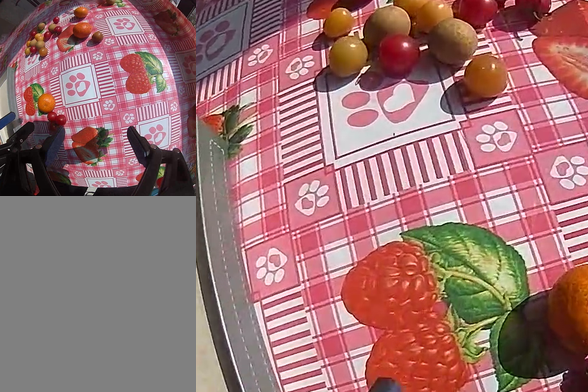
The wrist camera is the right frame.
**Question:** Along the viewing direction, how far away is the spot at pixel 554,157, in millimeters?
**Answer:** 184 millimeters

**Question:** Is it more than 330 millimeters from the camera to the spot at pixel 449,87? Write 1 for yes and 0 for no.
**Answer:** 0

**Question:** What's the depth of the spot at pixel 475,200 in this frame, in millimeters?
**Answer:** 185 millimeters

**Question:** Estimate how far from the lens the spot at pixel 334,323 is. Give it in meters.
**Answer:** 0.180 meters

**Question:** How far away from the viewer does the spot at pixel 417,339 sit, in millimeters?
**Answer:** 168 millimeters

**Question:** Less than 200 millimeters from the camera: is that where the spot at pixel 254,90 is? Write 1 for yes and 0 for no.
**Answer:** 0

